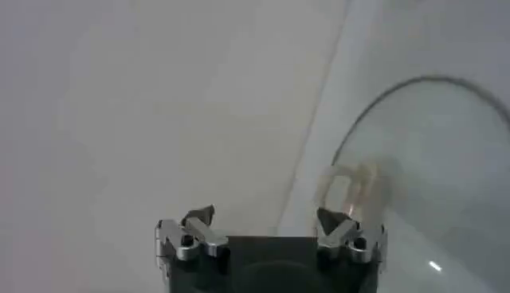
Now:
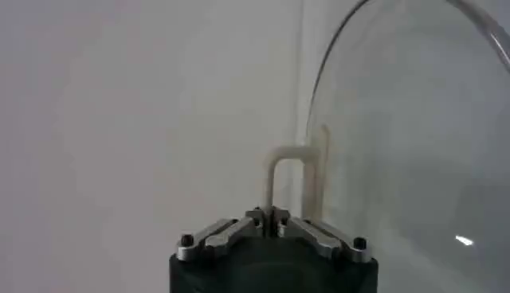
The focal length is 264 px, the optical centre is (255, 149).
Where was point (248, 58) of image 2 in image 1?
[272, 54]
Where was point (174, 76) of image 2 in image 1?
[200, 54]
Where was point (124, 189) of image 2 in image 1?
[126, 149]
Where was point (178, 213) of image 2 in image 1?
[172, 183]
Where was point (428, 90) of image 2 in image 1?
[438, 131]
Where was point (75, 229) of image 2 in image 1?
[68, 177]
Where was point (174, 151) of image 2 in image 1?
[182, 125]
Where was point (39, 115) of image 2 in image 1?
[57, 59]
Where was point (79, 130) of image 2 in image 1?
[94, 84]
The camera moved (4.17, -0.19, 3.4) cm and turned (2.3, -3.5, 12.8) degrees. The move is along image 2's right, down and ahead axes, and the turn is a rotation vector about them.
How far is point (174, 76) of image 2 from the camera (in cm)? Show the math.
In image 1: (200, 54)
Lens distortion: small
Without the rotation = (200, 54) rotated by (-2.3, 3.5, -12.8) degrees = (199, 79)
Parallax in x = 199 - 174 = 25 px
Pixels from centre = 199 - 255 = -56 px
Depth = (focal length · move right - pixels from centre · move ahead) / parallax = (264 · 4.17 - (-56) · 3.4) / 25 = (1100.88 - (-190.4)) / 25 = 1291.28 / 25 = 51.7 cm
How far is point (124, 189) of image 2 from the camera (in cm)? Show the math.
In image 1: (126, 149)
Lens distortion: small
Without the rotation = (126, 149) rotated by (-2.3, 3.5, -12.8) degrees = (149, 186)
Parallax in x = 149 - 124 = 25 px
Pixels from centre = 149 - 255 = -106 px
Depth = (focal length · move right - pixels from centre · move ahead) / parallax = (264 · 4.17 - (-106) · 3.4) / 25 = (1100.88 - (-360.4)) / 25 = 1461.28 / 25 = 58.5 cm
